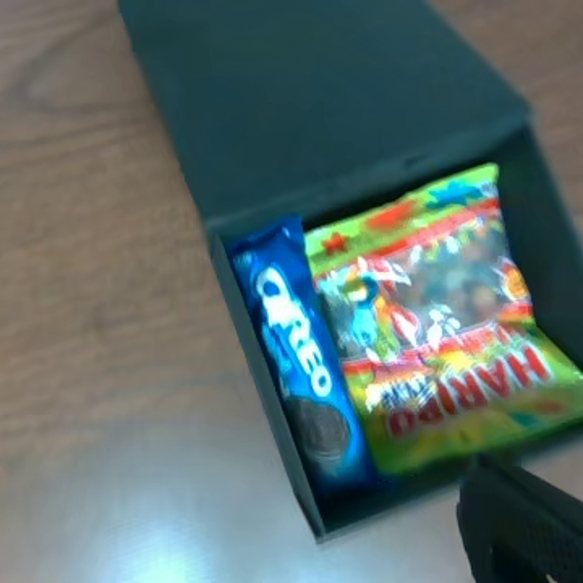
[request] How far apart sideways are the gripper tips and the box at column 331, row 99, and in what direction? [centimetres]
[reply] right: 7.2 centimetres
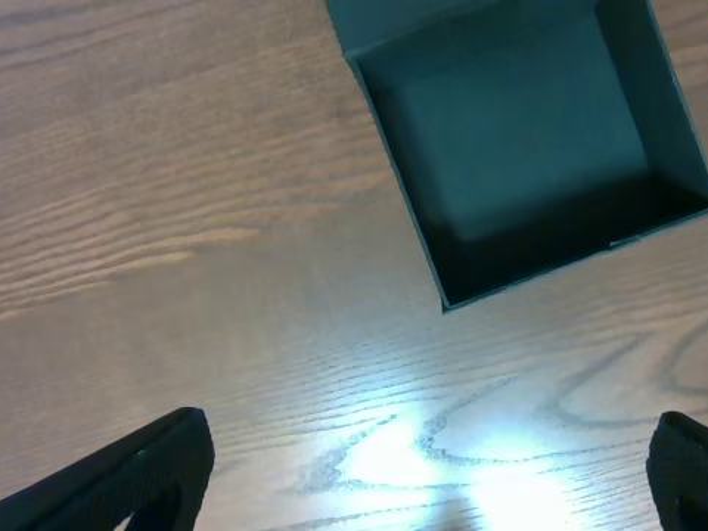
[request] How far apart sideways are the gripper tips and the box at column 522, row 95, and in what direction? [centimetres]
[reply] right: 7.8 centimetres
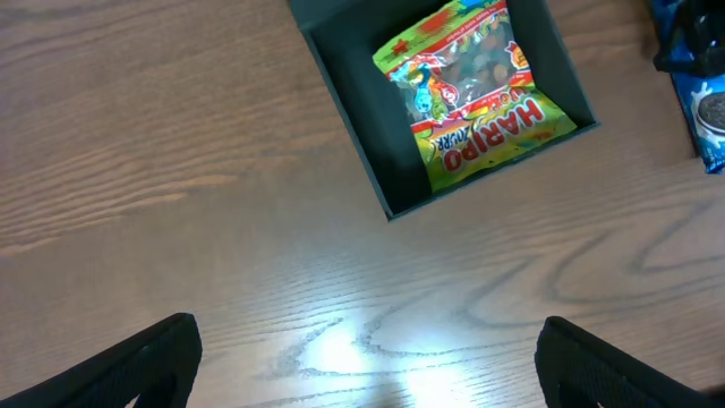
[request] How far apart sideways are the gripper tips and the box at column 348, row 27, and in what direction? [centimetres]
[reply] left: 1.6 centimetres
